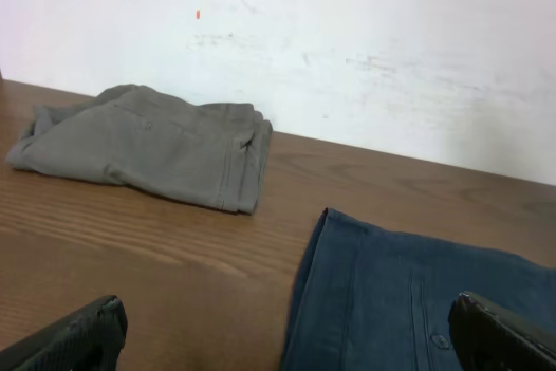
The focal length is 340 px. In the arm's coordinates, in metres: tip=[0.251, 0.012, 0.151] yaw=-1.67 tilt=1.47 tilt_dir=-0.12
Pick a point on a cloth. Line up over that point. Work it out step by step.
Cloth: at (153, 143)
Spot straight below the gripper: below the image
Offset right in the image: about -0.150 m
Offset up in the image: about 0.335 m
Image right, in the arm's axes = (cos(yaw), sin(yaw)) = (cos(-1.67), sin(-1.67)) = (-0.099, -0.995)
Image up, in the arm's axes = (-sin(yaw), cos(yaw)) = (0.995, -0.099)
Move = offset right * image right + offset up * image up = -0.150 * (-0.099, -0.995) + 0.335 * (0.995, -0.099) = (0.348, 0.116) m
Goal = tip + move = (0.251, 0.012) + (0.348, 0.116) = (0.599, 0.128) m
Distance to move = sqrt(0.348^2 + 0.116^2) = 0.367 m
Lined up before moving (within 0.02 m)? 0.367 >= 0.02, so no
